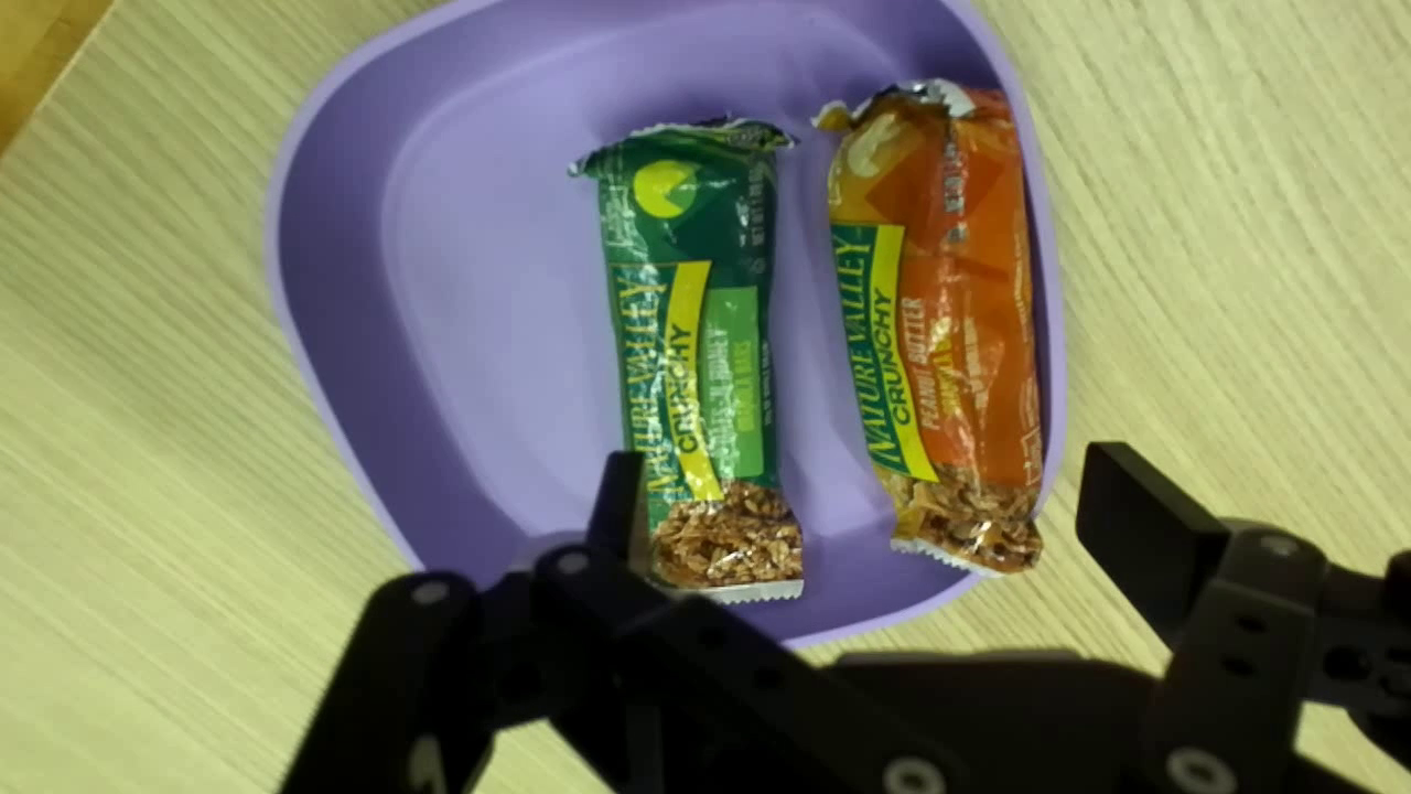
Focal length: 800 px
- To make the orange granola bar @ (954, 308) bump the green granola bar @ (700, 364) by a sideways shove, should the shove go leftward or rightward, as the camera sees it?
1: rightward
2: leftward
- 2: leftward
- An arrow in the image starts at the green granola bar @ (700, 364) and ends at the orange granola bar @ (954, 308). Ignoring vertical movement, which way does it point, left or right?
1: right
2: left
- 1: right
